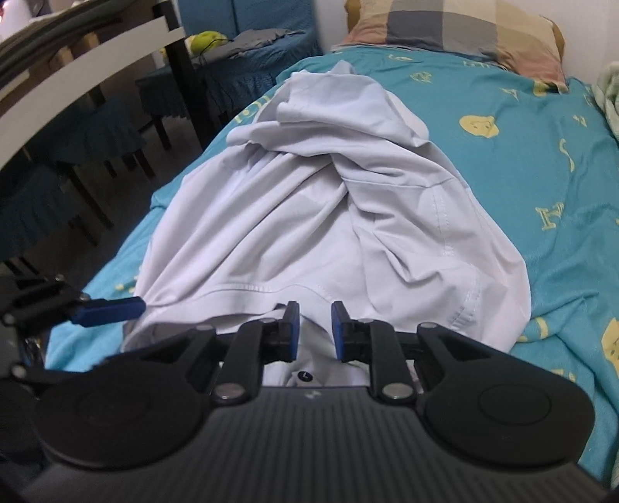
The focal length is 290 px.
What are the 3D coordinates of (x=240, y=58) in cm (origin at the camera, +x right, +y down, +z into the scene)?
(-25.6, -63.1, 82.7)

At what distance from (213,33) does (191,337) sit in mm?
1281

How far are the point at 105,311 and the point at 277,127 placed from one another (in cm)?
20.5

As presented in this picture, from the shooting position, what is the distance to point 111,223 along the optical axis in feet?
3.20

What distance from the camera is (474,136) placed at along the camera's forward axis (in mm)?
343

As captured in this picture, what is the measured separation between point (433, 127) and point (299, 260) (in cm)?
29.3

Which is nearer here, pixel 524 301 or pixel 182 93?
pixel 524 301

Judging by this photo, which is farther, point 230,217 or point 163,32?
point 163,32

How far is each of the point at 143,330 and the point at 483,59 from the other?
0.91 metres

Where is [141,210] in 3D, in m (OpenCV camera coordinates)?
(-0.715, -0.125, 1.028)

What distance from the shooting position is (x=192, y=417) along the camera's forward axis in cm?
4.5

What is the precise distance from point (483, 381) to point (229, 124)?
558mm

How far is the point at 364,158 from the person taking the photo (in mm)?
217

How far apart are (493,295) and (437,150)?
0.13 m

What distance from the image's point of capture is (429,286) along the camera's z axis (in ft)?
0.56

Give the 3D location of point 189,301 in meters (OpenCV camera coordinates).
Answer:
(-0.091, 0.045, 0.192)

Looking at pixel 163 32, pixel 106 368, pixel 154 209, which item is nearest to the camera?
pixel 106 368

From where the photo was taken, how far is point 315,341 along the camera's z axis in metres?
0.18

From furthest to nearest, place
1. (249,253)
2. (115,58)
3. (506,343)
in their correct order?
(115,58) > (249,253) > (506,343)

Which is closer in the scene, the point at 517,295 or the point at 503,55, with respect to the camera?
the point at 517,295

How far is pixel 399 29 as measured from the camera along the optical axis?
661 mm

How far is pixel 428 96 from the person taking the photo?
0.43 meters

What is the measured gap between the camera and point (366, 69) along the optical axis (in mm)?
541
